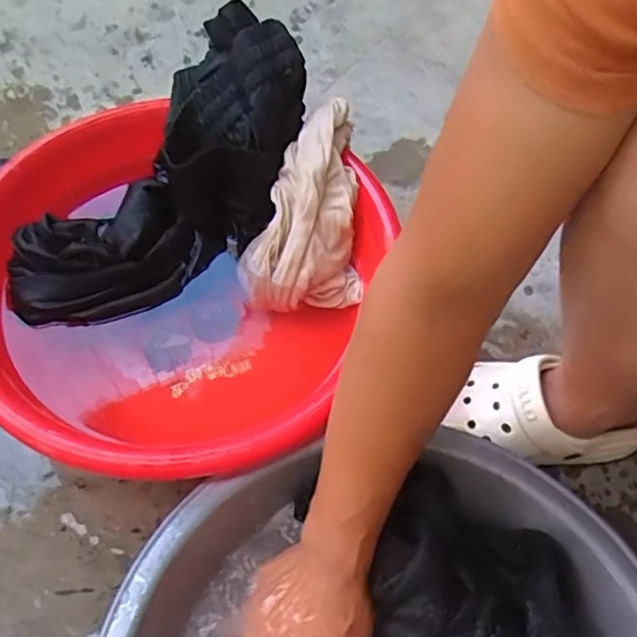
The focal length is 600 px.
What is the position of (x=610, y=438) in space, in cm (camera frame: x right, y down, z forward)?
(23.7, 9.8, 50.6)

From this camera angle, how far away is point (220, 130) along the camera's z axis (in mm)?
534

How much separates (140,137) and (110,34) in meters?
0.33

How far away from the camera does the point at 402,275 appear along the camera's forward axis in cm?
32.9

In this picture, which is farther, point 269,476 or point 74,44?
point 74,44

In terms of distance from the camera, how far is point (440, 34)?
851mm

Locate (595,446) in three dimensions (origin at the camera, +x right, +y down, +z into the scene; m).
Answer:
(0.225, 0.104, 0.504)

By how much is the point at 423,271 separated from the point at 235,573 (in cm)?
27.1

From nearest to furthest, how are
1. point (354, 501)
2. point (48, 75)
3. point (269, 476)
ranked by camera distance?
point (354, 501) → point (269, 476) → point (48, 75)

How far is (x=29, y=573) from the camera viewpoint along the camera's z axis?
0.47 m

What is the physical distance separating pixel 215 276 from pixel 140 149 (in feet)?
0.49

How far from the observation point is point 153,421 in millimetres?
543

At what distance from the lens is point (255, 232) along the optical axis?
549mm

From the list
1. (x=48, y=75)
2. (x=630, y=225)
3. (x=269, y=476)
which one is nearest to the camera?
(x=630, y=225)

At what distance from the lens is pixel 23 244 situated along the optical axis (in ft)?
1.57

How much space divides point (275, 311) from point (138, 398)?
0.15 m

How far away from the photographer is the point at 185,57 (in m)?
0.81

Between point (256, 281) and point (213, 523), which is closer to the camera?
point (213, 523)

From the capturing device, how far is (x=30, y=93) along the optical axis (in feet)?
2.45

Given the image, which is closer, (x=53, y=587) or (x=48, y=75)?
(x=53, y=587)

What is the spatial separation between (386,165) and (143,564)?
51.0 centimetres

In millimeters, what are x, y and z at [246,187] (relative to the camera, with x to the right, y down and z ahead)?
(-66, -120, 546)

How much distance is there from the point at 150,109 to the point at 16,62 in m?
0.37
